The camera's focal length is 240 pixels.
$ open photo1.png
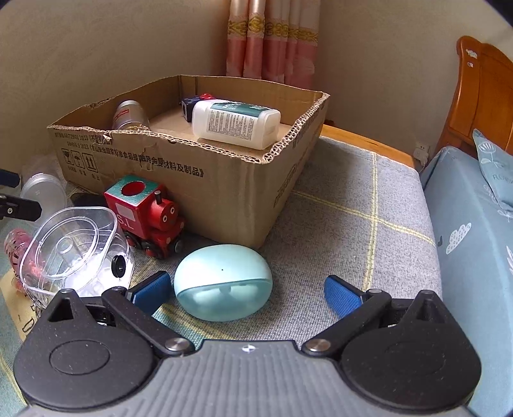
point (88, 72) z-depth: 0.306 m
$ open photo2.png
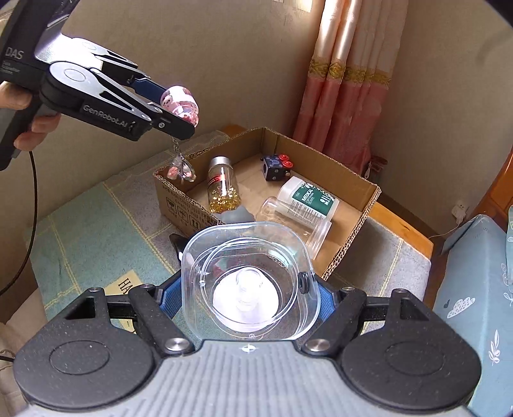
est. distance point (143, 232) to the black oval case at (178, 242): 0.064 m
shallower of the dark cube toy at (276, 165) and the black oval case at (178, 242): the black oval case
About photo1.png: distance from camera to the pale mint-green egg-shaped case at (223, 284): 0.113 m
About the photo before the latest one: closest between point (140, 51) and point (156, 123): point (156, 123)
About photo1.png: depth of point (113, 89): 0.382 m
